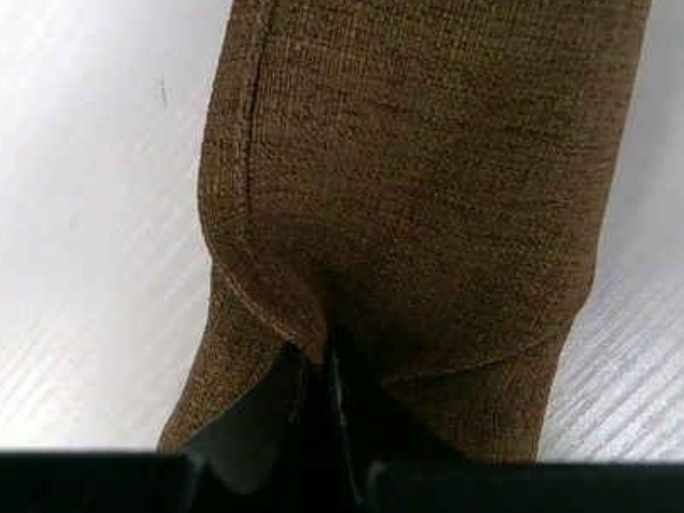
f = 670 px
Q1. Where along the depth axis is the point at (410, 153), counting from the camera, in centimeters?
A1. 12.5 centimeters

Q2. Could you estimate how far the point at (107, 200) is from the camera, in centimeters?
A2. 16.2 centimeters

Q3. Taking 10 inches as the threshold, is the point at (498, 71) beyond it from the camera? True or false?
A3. false

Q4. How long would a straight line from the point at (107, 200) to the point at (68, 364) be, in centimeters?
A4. 4.5 centimeters

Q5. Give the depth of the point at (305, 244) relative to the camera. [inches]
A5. 5.2 inches

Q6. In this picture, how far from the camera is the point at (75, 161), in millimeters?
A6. 163 millimeters

